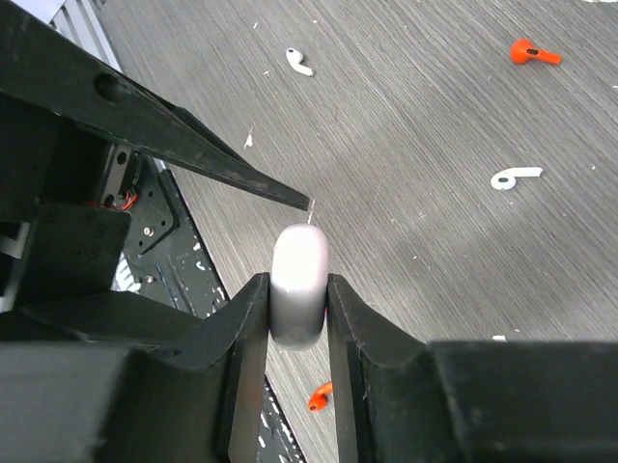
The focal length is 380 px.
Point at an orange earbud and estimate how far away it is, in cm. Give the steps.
Position in the image: (319, 400)
Endpoints: (313, 411), (327, 383)
Size in the image = √((327 − 313)² + (411 − 383)²) = 31 px
Physical size ≈ 2.6 cm
Depth = focal length × physical size / size in the image = 380 × 2.6 / 31 = 31.9 cm
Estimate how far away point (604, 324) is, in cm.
23.9
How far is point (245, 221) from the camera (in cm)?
37.2
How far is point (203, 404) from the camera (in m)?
0.053
